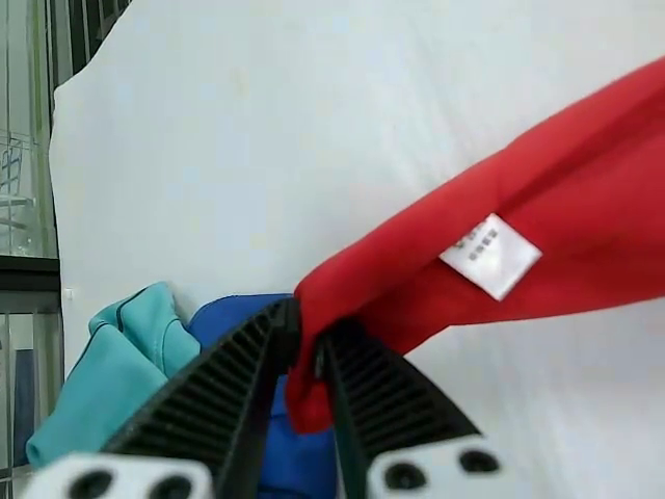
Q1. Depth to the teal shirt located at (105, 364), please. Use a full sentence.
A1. Seen from the camera, the teal shirt located at (105, 364) lies at a depth of 250 mm.

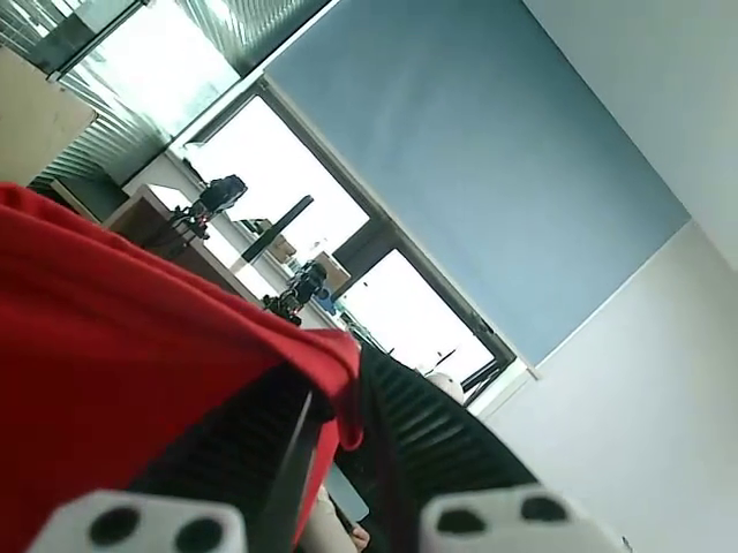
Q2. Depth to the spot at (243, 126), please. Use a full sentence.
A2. Seen from the camera, the spot at (243, 126) lies at a depth of 2486 mm.

